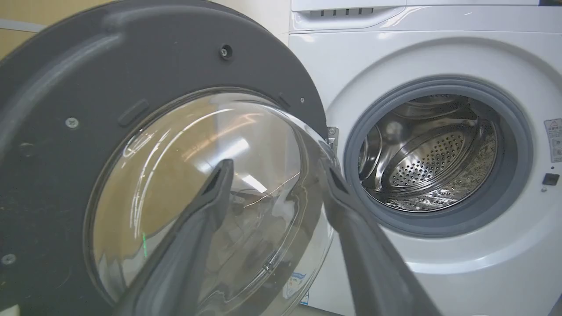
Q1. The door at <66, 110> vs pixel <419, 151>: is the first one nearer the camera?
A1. yes

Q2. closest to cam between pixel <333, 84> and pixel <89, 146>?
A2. pixel <89, 146>

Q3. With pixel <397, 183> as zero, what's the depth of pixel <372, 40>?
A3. -0.419 m

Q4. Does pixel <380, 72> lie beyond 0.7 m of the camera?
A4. no

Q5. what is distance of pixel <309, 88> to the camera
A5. 0.327 m

